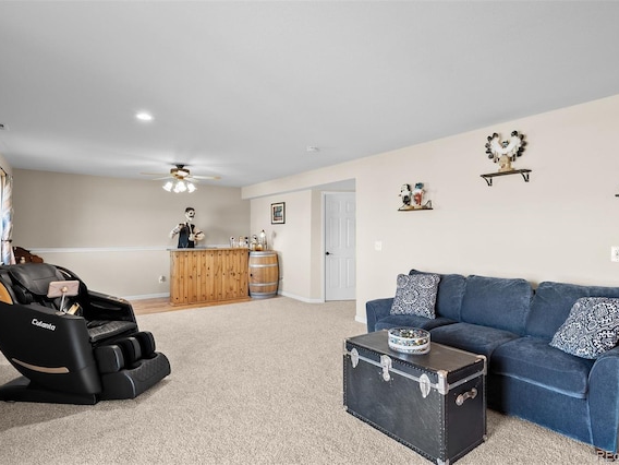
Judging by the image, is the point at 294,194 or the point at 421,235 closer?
the point at 421,235

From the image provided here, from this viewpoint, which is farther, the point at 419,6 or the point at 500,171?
the point at 500,171

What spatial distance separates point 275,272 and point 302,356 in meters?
3.38

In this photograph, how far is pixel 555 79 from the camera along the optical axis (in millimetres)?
2395

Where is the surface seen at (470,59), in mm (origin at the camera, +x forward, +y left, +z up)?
(2148, -948, 1018)

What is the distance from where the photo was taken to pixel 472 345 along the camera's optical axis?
2573 millimetres

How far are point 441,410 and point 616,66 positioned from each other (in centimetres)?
229

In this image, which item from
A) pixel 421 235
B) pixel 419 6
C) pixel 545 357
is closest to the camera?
pixel 419 6

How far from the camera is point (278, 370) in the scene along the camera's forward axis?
3220mm

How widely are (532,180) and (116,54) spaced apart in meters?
3.23

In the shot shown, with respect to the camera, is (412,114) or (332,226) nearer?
(412,114)

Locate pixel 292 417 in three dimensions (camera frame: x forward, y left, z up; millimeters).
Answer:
(2394, 109, -1200)

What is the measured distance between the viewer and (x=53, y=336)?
252cm

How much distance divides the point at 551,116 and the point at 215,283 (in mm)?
5379

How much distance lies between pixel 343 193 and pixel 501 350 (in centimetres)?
436

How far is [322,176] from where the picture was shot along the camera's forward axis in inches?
220

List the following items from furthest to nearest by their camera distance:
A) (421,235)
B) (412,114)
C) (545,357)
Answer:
(421,235) > (412,114) > (545,357)

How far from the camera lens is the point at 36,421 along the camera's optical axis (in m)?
2.38

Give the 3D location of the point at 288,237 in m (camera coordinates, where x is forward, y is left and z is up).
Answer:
(6.85, 0.39, -0.09)

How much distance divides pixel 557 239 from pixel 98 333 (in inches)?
145

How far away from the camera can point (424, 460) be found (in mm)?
1940

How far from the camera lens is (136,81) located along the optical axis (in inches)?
97.2

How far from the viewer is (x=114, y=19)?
69.2 inches
